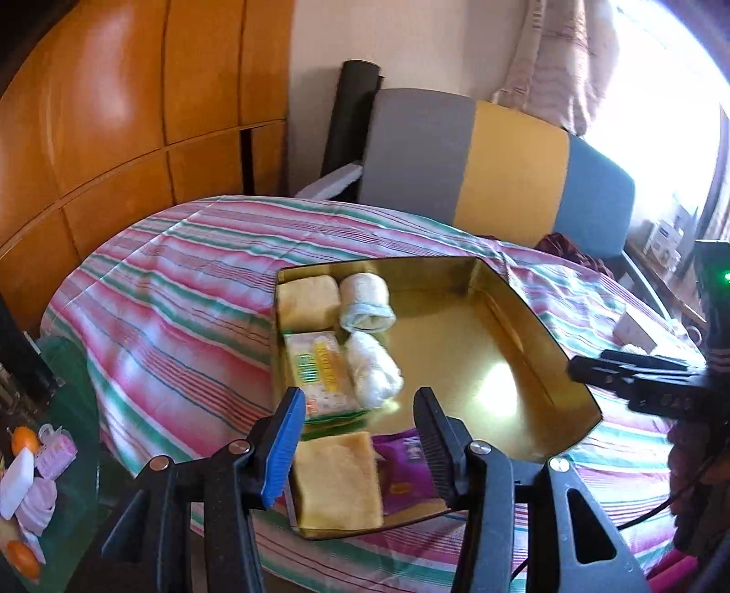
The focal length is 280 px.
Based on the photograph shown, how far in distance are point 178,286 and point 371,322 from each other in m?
0.29

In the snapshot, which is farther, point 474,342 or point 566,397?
point 474,342

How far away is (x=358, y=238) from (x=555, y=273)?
0.39m

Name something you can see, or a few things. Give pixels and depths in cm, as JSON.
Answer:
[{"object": "gold tin", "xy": [543, 328], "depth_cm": 25.8}]

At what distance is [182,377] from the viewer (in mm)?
243

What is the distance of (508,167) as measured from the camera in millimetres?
775

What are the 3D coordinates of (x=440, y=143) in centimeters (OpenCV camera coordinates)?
(28.5, -61.5, 82.0)

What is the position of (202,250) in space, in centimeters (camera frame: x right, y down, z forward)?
(-27.5, -12.0, 42.7)

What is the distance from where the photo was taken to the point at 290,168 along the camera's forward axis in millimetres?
1279

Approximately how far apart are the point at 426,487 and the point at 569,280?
19.52 inches

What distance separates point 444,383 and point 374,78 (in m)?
1.19

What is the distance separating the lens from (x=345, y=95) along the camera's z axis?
866mm

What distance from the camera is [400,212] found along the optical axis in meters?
0.53

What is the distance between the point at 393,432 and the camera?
0.23 m

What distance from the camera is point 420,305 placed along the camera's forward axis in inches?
13.68

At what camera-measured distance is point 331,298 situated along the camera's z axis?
0.29 m

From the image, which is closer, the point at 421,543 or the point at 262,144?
the point at 421,543

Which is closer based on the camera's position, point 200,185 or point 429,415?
point 429,415
